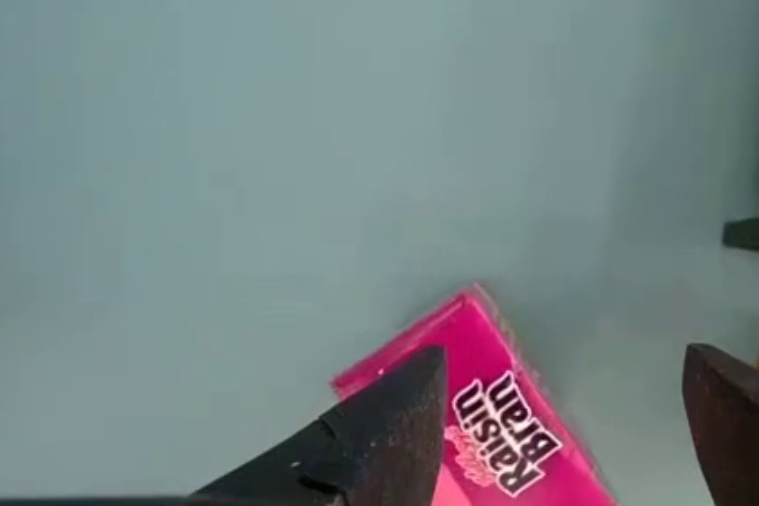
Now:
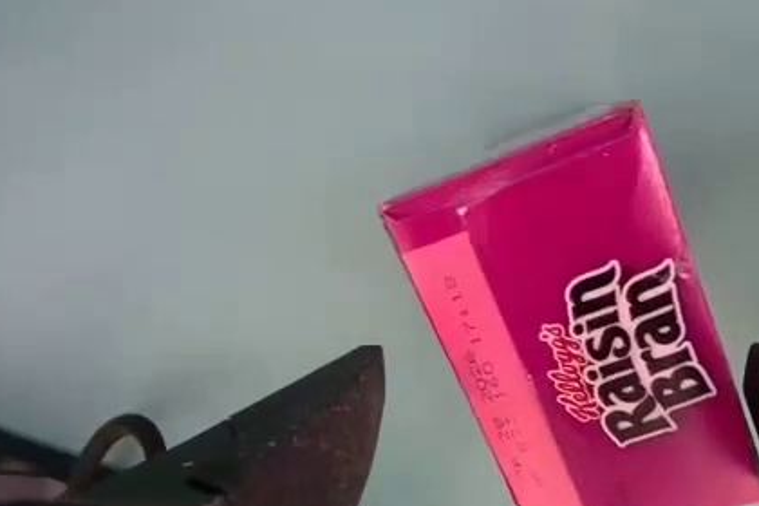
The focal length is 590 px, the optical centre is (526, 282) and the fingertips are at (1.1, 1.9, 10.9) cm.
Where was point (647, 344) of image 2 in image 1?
[510, 424]
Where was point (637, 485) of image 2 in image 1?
out of view
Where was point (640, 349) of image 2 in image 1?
[507, 429]
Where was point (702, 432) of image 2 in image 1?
[560, 474]
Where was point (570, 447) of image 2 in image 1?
out of view
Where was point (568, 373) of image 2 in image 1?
[467, 455]
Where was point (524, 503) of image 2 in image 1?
out of view
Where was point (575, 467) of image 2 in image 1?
out of view
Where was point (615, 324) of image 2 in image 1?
[487, 417]
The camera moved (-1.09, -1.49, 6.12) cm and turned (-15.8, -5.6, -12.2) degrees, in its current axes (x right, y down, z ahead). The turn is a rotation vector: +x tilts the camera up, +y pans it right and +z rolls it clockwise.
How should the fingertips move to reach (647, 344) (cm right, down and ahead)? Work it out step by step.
In image 1: (510, 424)
Lens distortion: small
Without the rotation = (510, 424) rotated by (15.8, 5.6, 12.2) degrees = (556, 259)
Disparity in x = 556 - 647 = -91 px
Pixels from centre = 556 - 526 = 30 px
Depth = (focal length * move right - pixels from centre * move ahead) / disparity = (590 * (-1.09) - 30 * 6.12) / (-91) = (-643.1 - 183.6) / (-91) = -826.7 / (-91) = 9.1 cm
Right of the camera = (x - centre x) * depth / focal length = (647 - 526) * 9.1 / 590 = 1.9 cm
Down from the camera = (y - centre y) * depth / focal length = (344 - 282) * 9.1 / 590 = 1.0 cm
From the fingertips = (right, down, depth) - fingertips = (1.9, 1.0, 9.1) - (1.1, 1.9, 10.9) = (0.8, -0.9, -1.8) cm
Would the fingertips close on that exact spot? maybe
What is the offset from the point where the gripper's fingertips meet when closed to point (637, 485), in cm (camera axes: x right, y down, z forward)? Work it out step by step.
In image 1: out of view, so can't triangulate
Depth ~ 9.8 cm
Right of the camera = (x - centre x) * depth / focal length = (637 - 526) * 9.8 / 590 = 1.8 cm
Down from the camera = (y - centre y) * depth / focal length = (485 - 282) * 9.8 / 590 = 3.4 cm
From the fingertips = (right, down, depth) - fingertips = (1.8, 3.4, 9.8) - (1.1, 1.9, 10.9) = (0.7, 1.5, -1.1) cm
Would the fingertips close on that exact spot? maybe
